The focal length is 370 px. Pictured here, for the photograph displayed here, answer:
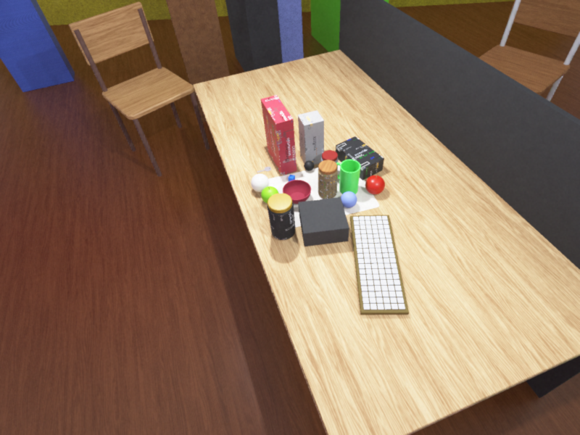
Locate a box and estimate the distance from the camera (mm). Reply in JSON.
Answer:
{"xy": [311, 136], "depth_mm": 1339}

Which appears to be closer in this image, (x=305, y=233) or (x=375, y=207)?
(x=305, y=233)

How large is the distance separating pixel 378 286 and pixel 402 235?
0.727 feet

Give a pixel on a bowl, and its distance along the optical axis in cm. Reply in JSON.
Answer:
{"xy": [297, 190], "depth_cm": 134.0}

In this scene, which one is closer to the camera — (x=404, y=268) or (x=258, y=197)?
(x=404, y=268)

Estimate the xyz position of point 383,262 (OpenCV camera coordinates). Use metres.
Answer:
(0.282, 0.135, 1.106)

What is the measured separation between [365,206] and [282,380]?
0.795 m

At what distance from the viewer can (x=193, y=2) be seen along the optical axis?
2.197 m

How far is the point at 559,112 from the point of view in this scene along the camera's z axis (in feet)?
3.200

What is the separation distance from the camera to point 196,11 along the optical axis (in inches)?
88.09

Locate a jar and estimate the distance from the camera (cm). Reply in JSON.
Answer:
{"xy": [328, 179], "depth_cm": 123.4}

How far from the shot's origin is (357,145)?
1.408 metres

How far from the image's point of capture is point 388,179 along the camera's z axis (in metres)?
1.361

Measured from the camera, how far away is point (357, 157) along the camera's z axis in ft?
4.463

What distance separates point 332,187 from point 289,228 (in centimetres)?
22.7

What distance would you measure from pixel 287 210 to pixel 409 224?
1.377ft

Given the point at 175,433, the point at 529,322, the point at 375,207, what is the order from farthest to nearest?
the point at 175,433, the point at 375,207, the point at 529,322

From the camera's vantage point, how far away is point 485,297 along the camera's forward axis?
3.355 feet

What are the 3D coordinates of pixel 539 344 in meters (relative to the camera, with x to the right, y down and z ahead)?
(0.632, 0.323, 0.928)

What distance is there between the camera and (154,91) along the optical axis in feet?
7.243
